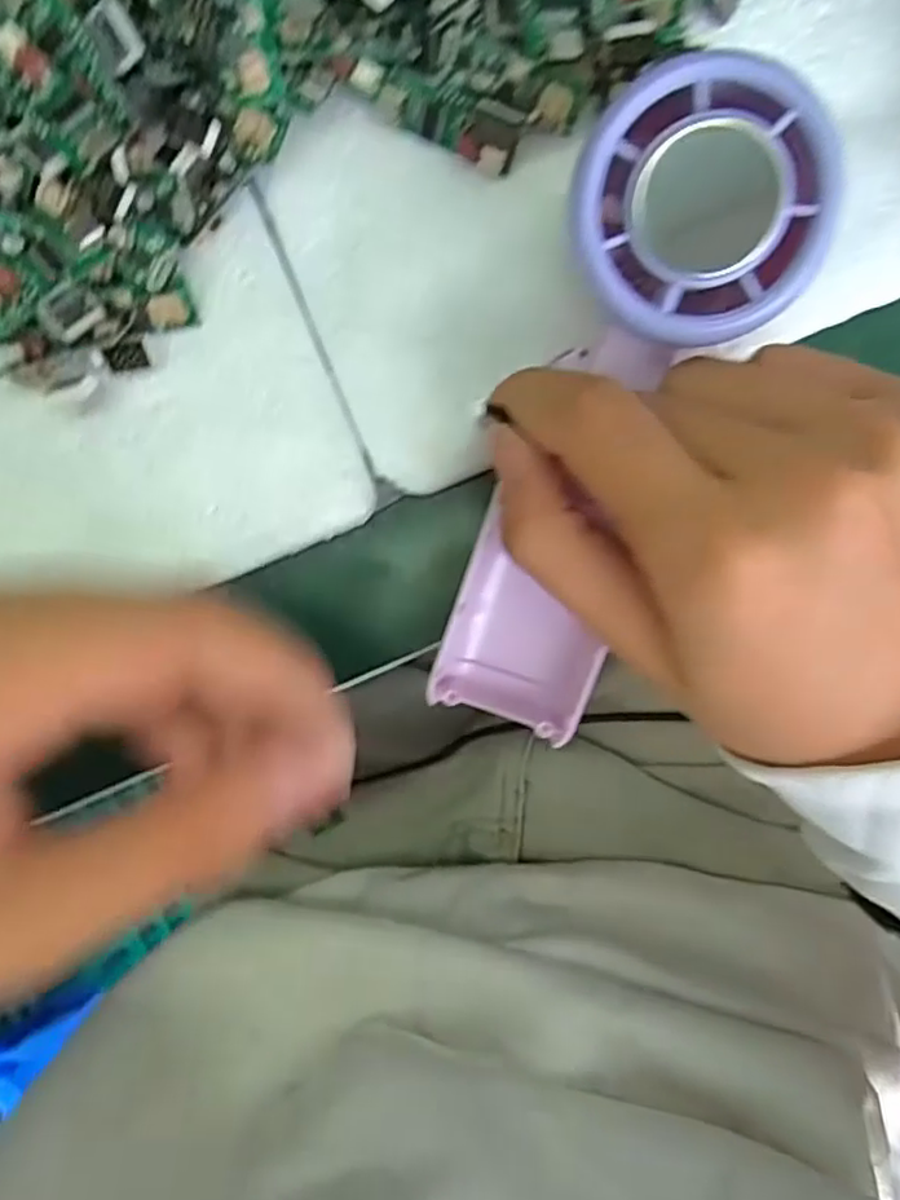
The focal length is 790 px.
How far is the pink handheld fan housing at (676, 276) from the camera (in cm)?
19.6
